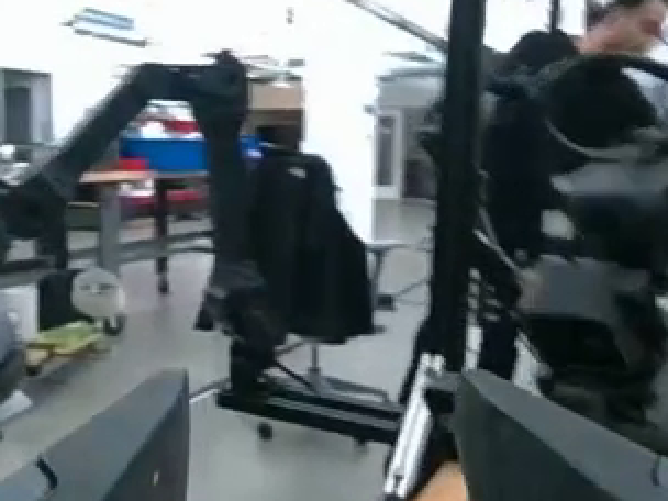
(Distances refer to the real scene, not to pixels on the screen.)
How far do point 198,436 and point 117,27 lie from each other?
132.79 inches

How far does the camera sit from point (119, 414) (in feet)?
0.278

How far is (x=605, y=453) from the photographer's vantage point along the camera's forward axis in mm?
78

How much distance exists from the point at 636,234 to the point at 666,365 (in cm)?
6.5

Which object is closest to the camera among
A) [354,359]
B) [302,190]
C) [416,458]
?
[416,458]

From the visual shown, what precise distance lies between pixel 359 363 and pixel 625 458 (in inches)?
136.87

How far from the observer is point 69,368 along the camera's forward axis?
365.7cm

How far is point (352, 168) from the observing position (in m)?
5.116

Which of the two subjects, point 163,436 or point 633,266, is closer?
point 163,436

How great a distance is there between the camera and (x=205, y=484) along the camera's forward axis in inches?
96.88

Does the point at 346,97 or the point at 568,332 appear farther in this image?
the point at 346,97

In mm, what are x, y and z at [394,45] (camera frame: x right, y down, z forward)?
(416, -1463, 5217)

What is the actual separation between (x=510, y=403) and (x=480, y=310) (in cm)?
66.6

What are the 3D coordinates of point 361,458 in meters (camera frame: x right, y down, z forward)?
(0.102, 0.810, 2.771)

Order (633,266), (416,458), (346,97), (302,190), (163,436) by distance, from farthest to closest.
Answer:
(346,97) > (302,190) > (416,458) > (633,266) > (163,436)

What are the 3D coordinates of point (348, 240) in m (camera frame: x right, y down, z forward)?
(0.050, -0.038, 2.912)

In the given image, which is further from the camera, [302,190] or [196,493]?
[302,190]

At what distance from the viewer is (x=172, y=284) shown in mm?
5238

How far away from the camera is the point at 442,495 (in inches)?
26.43

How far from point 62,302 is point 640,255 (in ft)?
12.620

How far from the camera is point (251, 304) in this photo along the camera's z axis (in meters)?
0.837

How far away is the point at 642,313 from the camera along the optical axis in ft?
1.178

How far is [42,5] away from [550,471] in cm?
532.3
